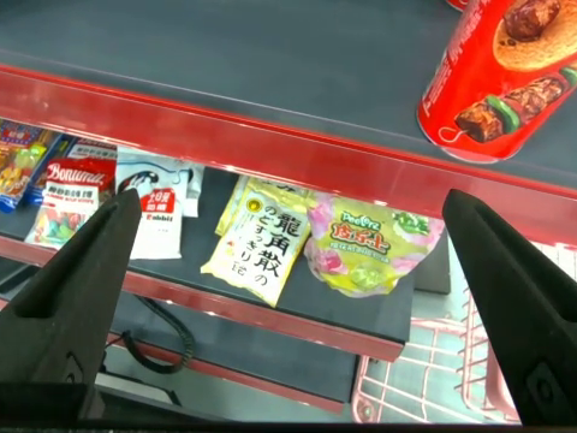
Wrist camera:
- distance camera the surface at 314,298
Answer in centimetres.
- It's 61.8 centimetres away.
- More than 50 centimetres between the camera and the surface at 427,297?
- Yes
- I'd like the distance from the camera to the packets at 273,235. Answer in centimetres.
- Maybe 63.7 centimetres.
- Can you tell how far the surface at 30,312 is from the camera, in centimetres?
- Around 7.3 centimetres.
